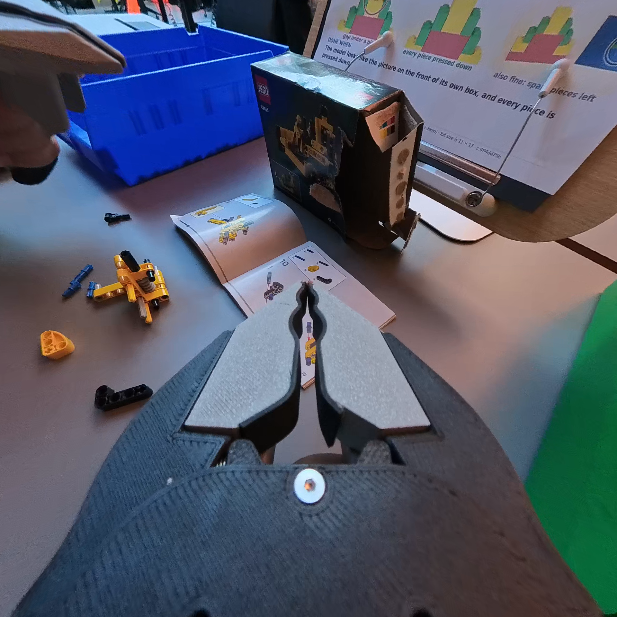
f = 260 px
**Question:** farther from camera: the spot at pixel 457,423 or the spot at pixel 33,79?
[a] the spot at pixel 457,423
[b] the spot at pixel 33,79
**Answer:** [b] the spot at pixel 33,79

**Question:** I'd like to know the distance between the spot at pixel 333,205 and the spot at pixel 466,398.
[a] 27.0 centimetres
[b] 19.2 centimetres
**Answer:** [b] 19.2 centimetres

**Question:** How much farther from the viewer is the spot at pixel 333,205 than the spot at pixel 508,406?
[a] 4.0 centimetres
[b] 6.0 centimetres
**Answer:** [b] 6.0 centimetres

